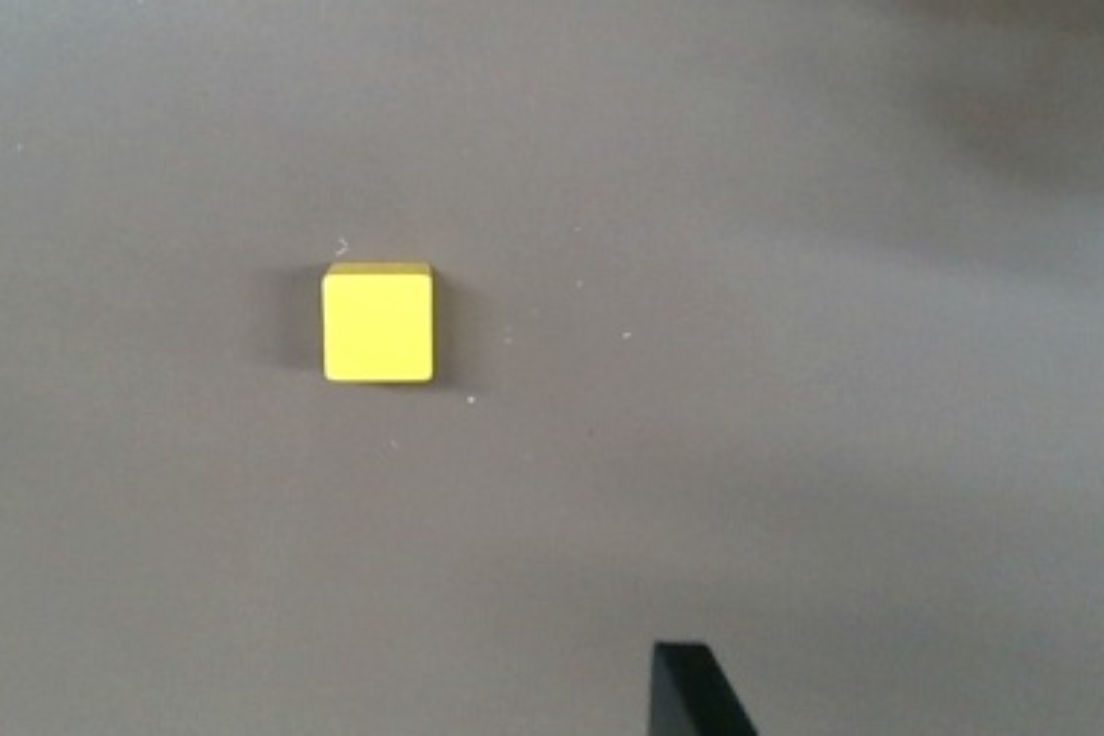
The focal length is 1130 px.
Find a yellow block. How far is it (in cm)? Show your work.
Location: (375, 325)
Endpoints: (319, 322), (439, 322)
Span in pixels = 439 − 319 = 120 px
Actual span ≈ 5.4 cm
Depth = focal length × actual span / span in pixels = 1130 × 5.4 / 120 = 50.9 cm
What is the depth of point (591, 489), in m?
0.572
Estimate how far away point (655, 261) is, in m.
0.558
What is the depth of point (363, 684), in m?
0.588
